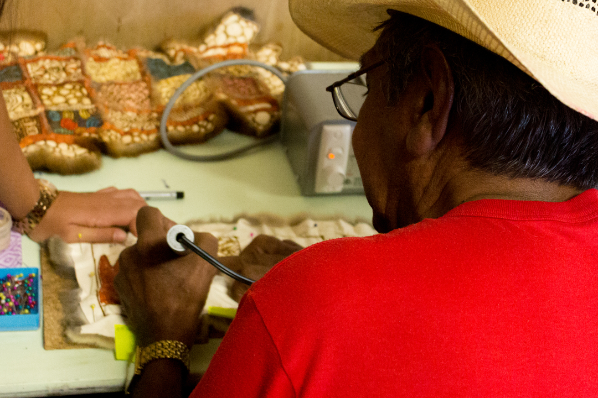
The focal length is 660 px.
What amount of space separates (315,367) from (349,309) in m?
0.06

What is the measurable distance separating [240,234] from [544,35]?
0.69 metres

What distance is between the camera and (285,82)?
143 centimetres

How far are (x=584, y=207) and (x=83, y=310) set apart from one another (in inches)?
27.8

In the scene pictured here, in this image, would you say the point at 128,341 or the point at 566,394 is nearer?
the point at 566,394

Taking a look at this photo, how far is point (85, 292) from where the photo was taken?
102cm

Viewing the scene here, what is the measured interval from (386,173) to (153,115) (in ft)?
2.54

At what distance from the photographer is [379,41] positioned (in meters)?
0.79

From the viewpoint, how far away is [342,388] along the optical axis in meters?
0.56

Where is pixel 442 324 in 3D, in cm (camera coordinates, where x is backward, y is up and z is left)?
(-56, -11, -12)

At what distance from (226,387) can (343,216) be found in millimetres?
722

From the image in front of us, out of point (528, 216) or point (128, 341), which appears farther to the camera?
point (128, 341)

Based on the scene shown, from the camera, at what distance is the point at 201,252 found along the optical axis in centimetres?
93

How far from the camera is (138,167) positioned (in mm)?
1369

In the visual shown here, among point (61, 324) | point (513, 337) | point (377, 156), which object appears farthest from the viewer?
point (61, 324)

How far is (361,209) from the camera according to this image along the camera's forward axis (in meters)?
1.33

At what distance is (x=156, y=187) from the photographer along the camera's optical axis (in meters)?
1.32

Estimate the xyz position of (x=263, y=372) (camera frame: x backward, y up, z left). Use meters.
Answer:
(-0.58, -0.15, 0.03)

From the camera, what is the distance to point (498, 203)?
2.11 ft

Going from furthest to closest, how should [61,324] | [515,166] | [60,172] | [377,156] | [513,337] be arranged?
[60,172]
[61,324]
[377,156]
[515,166]
[513,337]

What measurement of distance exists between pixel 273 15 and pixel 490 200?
3.56 feet

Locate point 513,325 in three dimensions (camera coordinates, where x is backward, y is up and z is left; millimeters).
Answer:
(-566, -109, -184)
